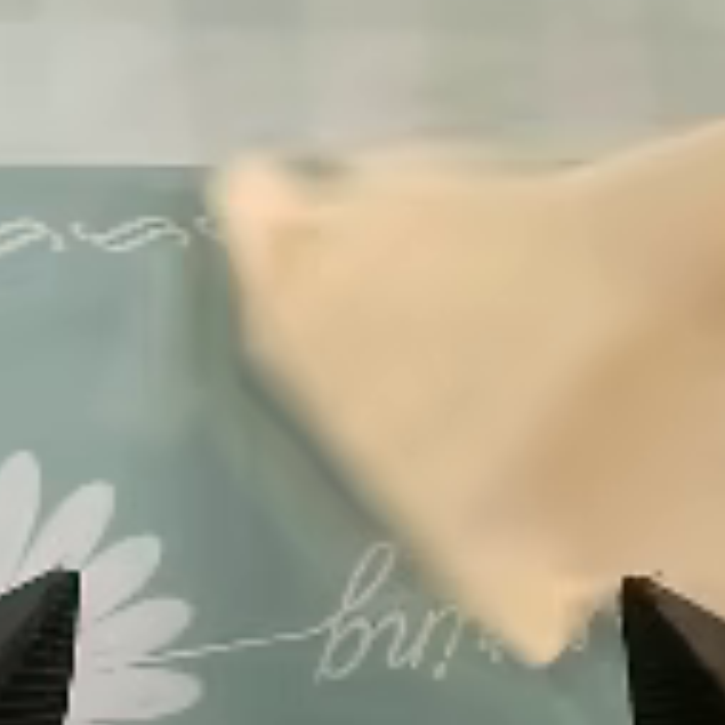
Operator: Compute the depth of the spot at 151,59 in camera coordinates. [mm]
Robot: 379
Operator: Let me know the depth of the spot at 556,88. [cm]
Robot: 43.3
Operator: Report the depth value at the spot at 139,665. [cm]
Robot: 35.6
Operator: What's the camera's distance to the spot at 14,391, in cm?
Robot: 35.2
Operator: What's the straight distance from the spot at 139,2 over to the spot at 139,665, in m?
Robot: 0.179
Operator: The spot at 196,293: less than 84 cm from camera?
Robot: Yes.
